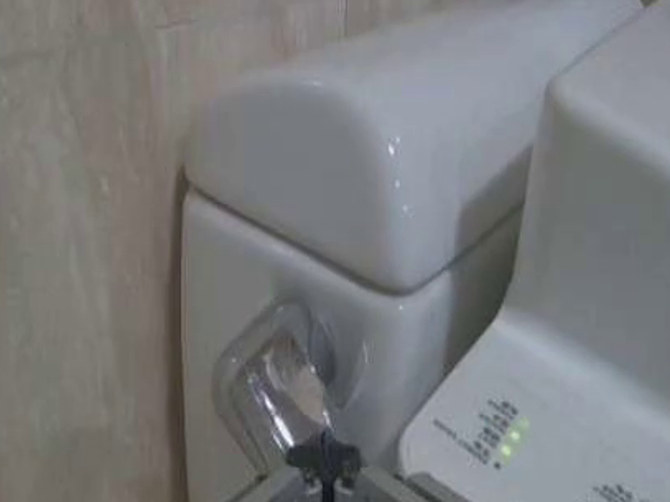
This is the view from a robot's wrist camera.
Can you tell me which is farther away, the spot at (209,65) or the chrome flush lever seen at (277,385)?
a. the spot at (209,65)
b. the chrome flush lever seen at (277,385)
a. the spot at (209,65)

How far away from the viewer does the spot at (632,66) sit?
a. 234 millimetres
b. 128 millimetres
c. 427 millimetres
a. 234 millimetres

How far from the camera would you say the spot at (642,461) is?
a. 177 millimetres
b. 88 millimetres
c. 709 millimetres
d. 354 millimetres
a. 177 millimetres

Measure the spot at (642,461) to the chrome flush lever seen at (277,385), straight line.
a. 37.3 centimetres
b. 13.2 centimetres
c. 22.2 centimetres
b. 13.2 centimetres

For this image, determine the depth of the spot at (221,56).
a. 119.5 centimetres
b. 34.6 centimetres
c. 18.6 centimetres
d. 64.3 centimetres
b. 34.6 centimetres

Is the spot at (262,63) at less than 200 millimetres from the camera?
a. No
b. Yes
a. No

